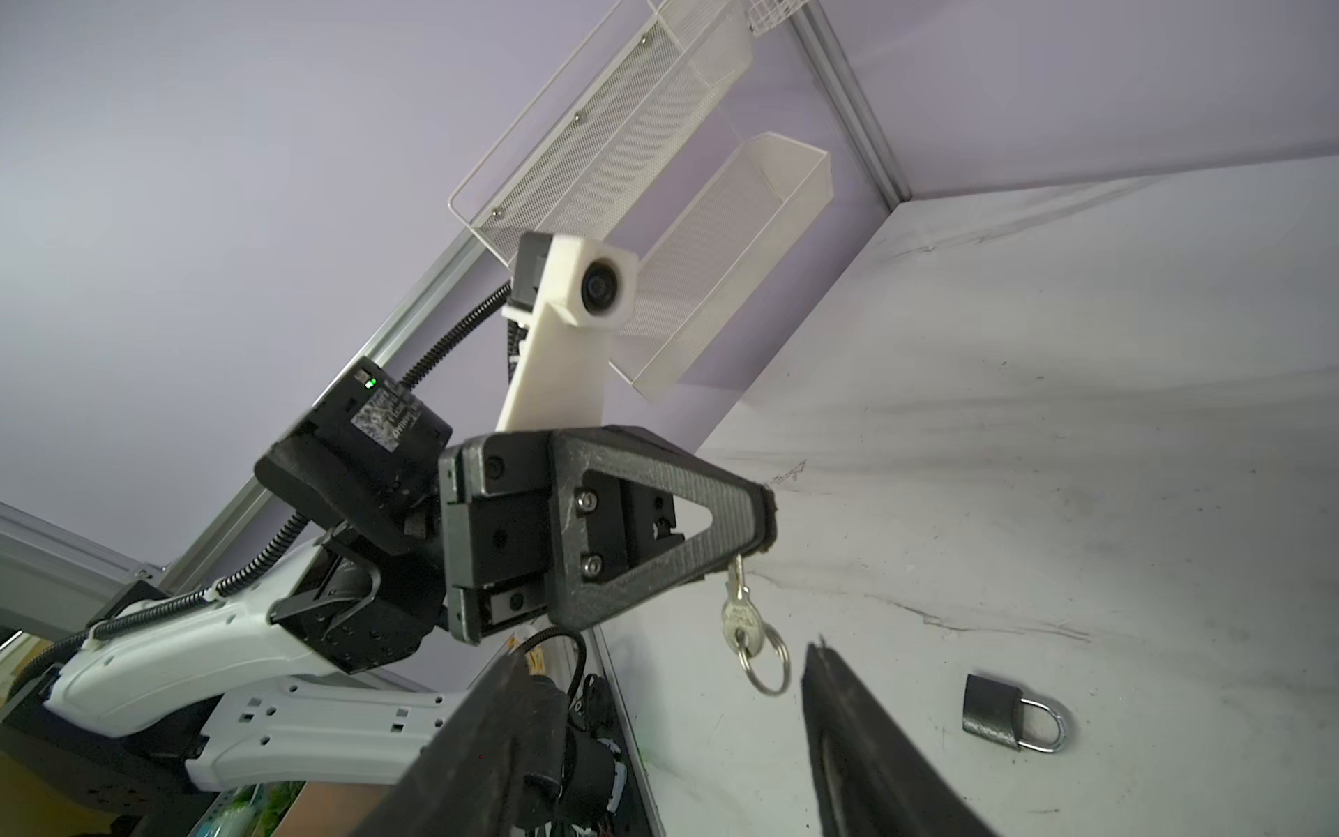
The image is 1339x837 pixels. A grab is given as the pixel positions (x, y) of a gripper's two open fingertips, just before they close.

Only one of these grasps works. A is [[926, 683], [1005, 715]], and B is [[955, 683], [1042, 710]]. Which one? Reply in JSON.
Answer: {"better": "B", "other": "finger_hits_object"}

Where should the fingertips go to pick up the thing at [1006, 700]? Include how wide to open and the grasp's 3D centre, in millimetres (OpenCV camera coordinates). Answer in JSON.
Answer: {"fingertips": [[950, 700], [1045, 729]], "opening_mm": 50, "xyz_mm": [206, 179, 290]}

